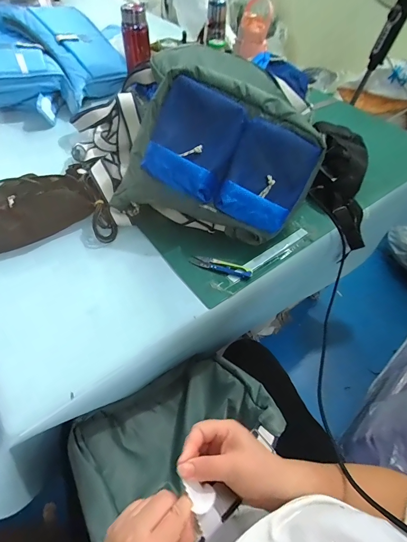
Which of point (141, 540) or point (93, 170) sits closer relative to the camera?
point (141, 540)

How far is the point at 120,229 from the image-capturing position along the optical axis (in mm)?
614

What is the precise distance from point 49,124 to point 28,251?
18.87 inches

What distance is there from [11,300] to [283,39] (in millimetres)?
2626

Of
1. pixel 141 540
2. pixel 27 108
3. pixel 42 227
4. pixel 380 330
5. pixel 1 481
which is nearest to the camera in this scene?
pixel 141 540

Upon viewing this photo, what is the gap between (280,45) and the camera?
2166 mm

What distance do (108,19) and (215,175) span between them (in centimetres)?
167.7

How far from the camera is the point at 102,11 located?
5.279 ft

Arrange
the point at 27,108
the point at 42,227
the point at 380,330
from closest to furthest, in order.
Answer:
the point at 42,227 → the point at 27,108 → the point at 380,330

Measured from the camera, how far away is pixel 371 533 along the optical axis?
25.3 centimetres

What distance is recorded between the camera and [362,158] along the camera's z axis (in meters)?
0.70

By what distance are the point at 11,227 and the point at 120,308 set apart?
25.5cm

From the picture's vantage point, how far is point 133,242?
60.5 cm

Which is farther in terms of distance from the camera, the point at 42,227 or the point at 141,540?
the point at 42,227

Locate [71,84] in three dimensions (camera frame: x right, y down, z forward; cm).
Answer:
(-38.0, -53.8, 85.9)

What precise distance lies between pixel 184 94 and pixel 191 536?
2.033 ft

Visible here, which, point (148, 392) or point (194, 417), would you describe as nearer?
point (194, 417)

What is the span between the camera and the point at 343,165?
69.3cm

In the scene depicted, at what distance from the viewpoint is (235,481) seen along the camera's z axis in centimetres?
30.5

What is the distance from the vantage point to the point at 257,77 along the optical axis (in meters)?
0.66

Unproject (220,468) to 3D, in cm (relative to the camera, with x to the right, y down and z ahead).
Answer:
(1.7, 20.4, 30.7)

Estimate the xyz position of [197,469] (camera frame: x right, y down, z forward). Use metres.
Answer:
(-0.006, 0.205, 0.309)

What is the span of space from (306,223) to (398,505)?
1.584ft
